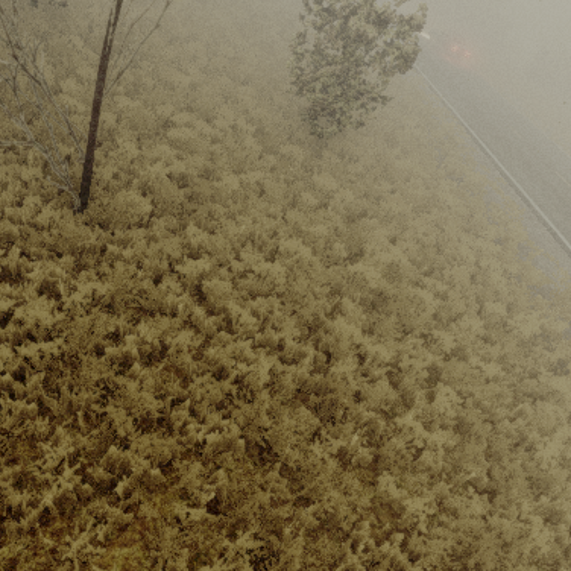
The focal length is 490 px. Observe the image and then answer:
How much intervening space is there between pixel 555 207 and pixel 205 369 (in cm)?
1602

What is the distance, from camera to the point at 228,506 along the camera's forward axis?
18.6 feet

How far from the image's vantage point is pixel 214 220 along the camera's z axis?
32.2 ft

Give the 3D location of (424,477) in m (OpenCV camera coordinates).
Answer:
(1.97, 2.71, 6.85)

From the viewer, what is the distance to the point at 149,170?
9.98 metres

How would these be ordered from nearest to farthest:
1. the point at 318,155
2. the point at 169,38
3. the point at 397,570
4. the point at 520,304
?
1. the point at 397,570
2. the point at 520,304
3. the point at 318,155
4. the point at 169,38

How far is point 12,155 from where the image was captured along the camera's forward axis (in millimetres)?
8729

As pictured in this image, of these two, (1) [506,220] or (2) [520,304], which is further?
(1) [506,220]

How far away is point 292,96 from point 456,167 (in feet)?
20.3

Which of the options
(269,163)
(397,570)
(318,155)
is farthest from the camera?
(318,155)

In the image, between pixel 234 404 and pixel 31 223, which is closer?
pixel 234 404

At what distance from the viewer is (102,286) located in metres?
6.94

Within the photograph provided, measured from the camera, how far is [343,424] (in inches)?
280

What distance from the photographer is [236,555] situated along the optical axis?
5312mm

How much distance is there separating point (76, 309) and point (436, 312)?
22.4 feet

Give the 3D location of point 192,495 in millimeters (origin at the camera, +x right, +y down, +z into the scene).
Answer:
(-1072, 2423, 5621)

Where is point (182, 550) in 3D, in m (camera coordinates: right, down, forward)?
(-1.03, 2.67, 4.92)

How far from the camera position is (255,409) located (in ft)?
20.8

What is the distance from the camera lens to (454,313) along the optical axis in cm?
1039

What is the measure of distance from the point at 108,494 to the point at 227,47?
51.5ft

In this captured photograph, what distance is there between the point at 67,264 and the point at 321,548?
5.19 m

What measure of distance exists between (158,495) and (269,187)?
7.08 meters

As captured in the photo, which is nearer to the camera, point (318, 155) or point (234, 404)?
point (234, 404)
